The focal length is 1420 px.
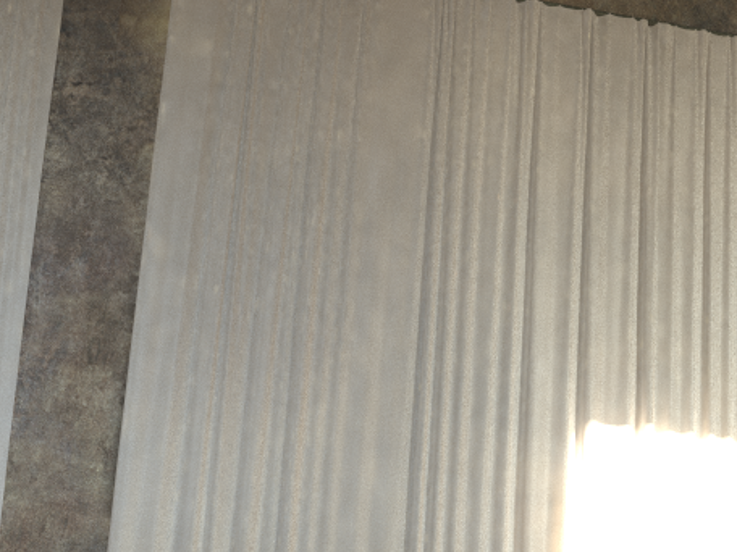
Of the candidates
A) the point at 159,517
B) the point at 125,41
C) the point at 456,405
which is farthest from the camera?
the point at 125,41

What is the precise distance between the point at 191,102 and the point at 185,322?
211 cm

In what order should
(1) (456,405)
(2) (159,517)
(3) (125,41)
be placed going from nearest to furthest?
(2) (159,517), (1) (456,405), (3) (125,41)

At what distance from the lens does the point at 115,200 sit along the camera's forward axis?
1314 centimetres

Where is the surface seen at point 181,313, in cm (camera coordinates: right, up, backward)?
(-164, -35, -1269)

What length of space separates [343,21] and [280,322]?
3.06 meters

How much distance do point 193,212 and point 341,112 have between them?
5.77 feet

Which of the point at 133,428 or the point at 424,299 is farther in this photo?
the point at 424,299

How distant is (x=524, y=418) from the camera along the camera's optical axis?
1298 cm

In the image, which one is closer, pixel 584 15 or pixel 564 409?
pixel 564 409

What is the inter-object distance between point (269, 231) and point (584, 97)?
348 cm

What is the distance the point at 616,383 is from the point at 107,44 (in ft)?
18.6

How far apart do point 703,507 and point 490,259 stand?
3.07 metres

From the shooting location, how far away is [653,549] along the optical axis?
42.0ft

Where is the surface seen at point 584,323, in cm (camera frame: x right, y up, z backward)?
(204, -45, -1342)

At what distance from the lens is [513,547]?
12.6 m

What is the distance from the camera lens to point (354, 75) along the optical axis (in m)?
13.9

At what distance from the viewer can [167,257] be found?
1288cm

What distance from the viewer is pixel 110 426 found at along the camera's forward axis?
1241 cm

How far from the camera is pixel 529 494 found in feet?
41.6

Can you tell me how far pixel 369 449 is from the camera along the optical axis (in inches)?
495

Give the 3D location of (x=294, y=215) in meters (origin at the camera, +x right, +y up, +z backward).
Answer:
(-0.67, 0.53, -13.26)

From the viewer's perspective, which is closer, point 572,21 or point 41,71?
point 41,71
